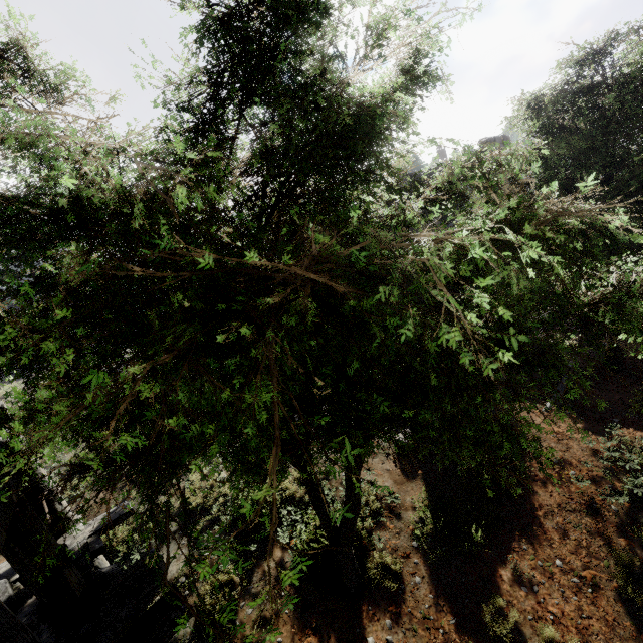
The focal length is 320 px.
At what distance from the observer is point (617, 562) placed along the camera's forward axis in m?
5.67

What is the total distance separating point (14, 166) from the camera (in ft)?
7.25

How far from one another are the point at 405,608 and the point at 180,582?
4.74 meters

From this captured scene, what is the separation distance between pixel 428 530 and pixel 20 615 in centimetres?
674

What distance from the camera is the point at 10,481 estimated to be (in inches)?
154

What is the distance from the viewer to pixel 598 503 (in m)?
6.59

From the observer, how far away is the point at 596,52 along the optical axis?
21.9ft

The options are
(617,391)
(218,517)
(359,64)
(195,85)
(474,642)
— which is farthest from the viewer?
(617,391)

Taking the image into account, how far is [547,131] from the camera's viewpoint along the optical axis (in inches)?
300

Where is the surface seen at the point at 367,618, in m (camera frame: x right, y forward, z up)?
(0.82, 5.79, -5.34)

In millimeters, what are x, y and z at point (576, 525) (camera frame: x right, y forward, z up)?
(5056, 6383, -4059)

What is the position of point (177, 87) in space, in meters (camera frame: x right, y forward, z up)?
(-1.41, 3.15, 2.29)

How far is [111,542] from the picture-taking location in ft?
26.0

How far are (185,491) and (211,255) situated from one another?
10068 millimetres

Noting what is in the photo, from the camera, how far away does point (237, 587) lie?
21.8ft

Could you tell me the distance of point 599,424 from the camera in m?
8.24

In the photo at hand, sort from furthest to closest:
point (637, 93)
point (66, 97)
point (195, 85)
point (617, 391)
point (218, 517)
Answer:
point (617, 391) → point (218, 517) → point (637, 93) → point (66, 97) → point (195, 85)

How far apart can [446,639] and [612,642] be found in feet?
8.09

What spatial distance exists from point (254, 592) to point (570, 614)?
221 inches

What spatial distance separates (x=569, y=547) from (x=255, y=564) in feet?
20.6

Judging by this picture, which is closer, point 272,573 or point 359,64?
point 359,64

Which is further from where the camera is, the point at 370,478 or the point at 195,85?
the point at 370,478

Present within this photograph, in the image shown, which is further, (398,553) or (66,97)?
(398,553)
